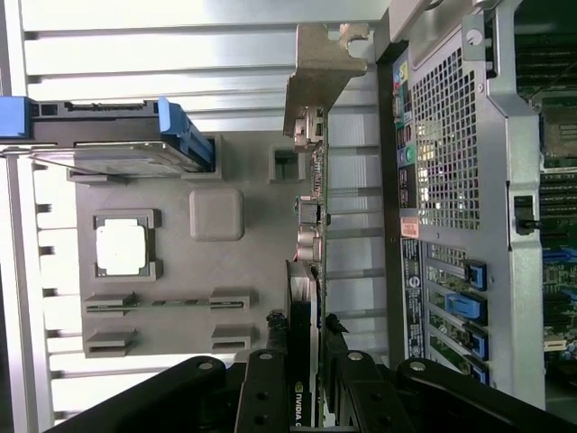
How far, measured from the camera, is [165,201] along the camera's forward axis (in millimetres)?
330

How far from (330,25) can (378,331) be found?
301mm

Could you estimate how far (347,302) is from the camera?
0.350 meters

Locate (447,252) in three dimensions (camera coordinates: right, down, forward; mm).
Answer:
(112, 22, 247)

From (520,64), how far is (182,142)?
31.8 centimetres

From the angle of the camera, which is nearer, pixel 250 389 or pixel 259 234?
pixel 250 389

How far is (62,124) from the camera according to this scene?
0.179 m

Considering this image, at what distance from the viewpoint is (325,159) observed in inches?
5.67

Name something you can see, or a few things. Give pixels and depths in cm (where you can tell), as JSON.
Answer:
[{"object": "silver bracket", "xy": [320, 68], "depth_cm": 11.5}, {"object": "gpu", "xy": [307, 216]}, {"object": "grey holder tray", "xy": [252, 234], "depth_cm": 33.7}]

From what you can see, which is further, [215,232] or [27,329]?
[27,329]

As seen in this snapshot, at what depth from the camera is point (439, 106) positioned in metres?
0.249

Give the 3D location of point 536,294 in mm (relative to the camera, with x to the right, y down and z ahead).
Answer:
(127, 38, 180)

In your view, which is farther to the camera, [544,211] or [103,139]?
[544,211]

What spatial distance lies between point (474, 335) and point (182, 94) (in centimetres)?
31.0

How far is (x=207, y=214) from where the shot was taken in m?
0.193

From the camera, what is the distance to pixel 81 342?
0.338 m

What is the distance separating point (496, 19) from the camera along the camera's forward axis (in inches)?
7.45

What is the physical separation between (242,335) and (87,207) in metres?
0.184
